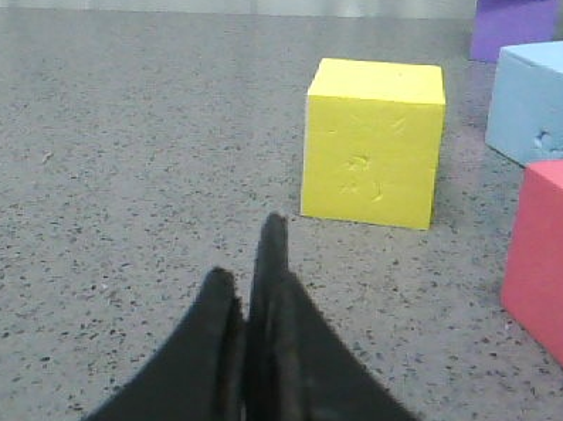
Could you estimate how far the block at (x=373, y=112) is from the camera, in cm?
About 30.3 cm.
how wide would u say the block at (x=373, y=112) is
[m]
Best guess: 0.058 m.
